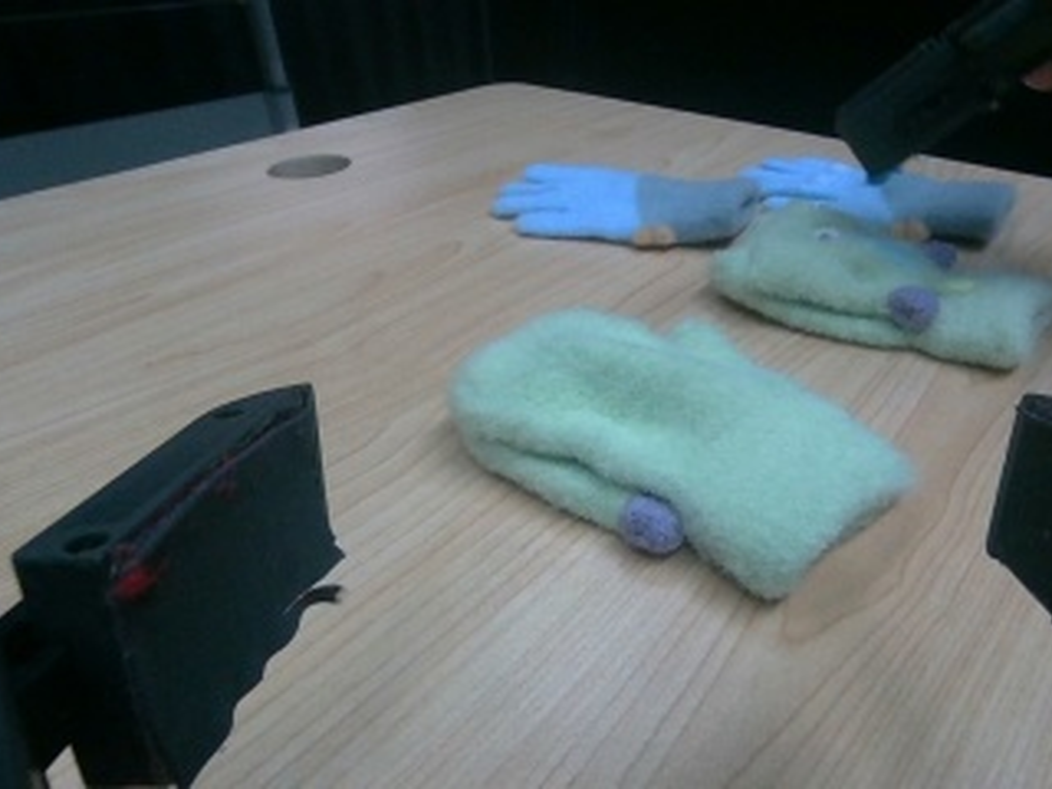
3D distance between the cloth @ x=573, y=202 and the green mitten @ x=665, y=438: 8.1 in
width (the green mitten @ x=665, y=438): 4.1 in
